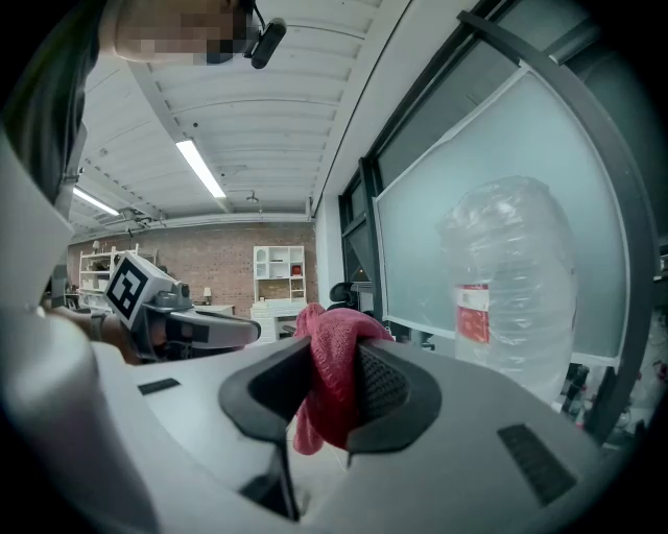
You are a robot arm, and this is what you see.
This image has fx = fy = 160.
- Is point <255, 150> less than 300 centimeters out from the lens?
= Yes
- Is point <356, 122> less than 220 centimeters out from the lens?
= Yes
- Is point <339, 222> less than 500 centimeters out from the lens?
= Yes
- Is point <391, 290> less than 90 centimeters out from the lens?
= No
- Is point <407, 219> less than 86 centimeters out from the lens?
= No
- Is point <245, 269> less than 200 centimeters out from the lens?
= No
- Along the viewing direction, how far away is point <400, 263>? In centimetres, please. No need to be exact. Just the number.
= 133
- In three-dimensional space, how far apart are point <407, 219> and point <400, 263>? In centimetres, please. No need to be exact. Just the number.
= 38
